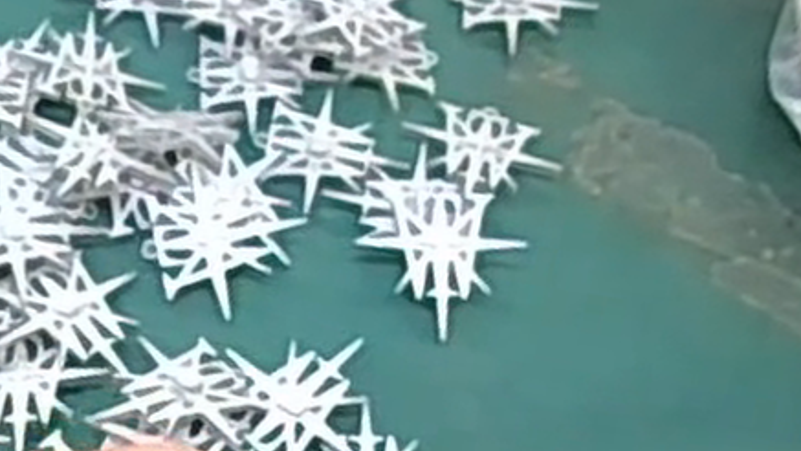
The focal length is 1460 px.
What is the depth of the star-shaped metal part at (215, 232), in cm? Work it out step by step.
Edge pixels: (158, 268), (267, 161)
Real span ≈ 3.9 cm
Span in pixels = √((267 − 158)² + (268 − 161)²) = 153 px
Distance = focal length × real span ÷ span in pixels = 1460 × 3.9 ÷ 153 = 37.2 cm
